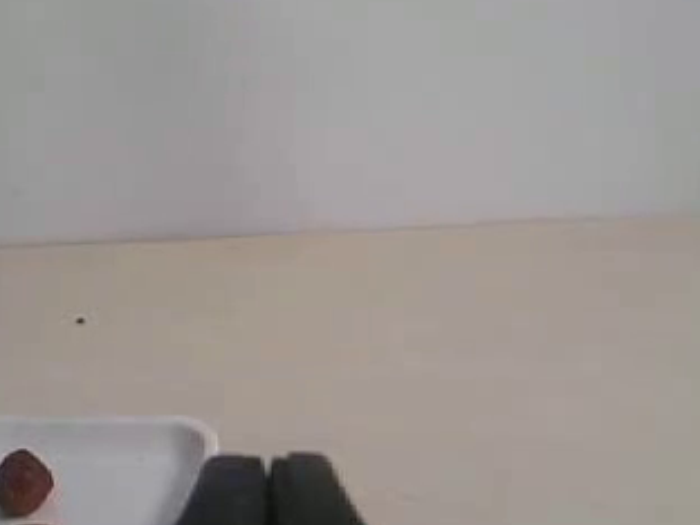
**Question:** How far apart, point to point, are point column 521, row 449 and point column 59, row 41? Report lengths in cm. Round it. Digits only.
**Answer:** 38

**Question:** Say the depth of point column 337, row 458. Report lengths in cm. Round it. Digits only.
**Answer:** 48

**Question:** Is point column 496, row 456 less than 70 centimetres out from the lens? Reply YES or NO.
**Answer:** YES

**Question:** what's the real distance point column 274, row 164 to point column 496, row 456
Report lengths in cm. Round it. Digits only.
**Answer:** 28

**Question:** How far back from the lens is point column 274, row 164? Report lengths in cm. Round it. Digits only.
**Answer:** 69

**Question:** How much distance separates the camera from point column 59, row 41? Report lengths in cm. Round it. Digits only.
**Answer:** 66

**Question:** Taking 40 centimetres as the threshold, is point column 449, row 7 beyond it from the camera? Reply YES or NO.
**Answer:** YES

**Question:** what is distance of point column 63, row 357 to the camera
Report lengths in cm. Round it. Digits only.
**Answer:** 58

